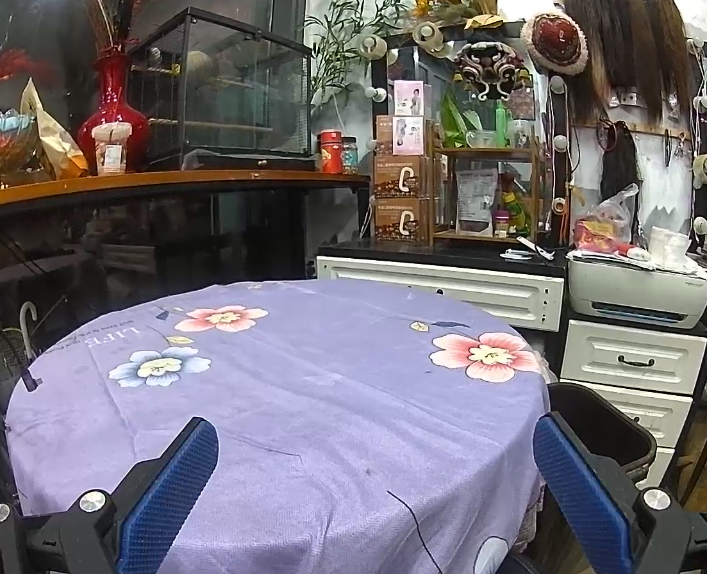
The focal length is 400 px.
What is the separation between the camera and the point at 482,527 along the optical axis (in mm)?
271

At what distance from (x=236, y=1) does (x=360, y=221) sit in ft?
4.113

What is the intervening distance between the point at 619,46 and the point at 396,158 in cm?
94.2

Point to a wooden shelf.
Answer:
(117, 188)

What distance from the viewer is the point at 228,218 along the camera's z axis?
1.893 meters

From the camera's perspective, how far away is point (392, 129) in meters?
1.354

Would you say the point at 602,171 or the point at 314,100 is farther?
the point at 314,100

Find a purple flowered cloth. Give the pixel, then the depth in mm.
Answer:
[309,389], 413 mm

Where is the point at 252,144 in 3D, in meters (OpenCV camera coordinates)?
(-0.364, -0.510, 1.310)

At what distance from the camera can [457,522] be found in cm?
25.1

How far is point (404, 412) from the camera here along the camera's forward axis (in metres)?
0.363

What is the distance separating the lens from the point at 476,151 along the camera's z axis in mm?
1131

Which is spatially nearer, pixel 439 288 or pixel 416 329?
pixel 416 329

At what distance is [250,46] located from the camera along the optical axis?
1.181 m

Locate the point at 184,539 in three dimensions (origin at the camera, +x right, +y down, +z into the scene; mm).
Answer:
(-113, 162, 201)

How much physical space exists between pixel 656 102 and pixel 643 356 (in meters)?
0.880

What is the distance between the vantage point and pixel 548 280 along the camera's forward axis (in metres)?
0.939

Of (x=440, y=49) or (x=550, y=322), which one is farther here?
(x=440, y=49)

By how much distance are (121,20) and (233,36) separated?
15.63 inches
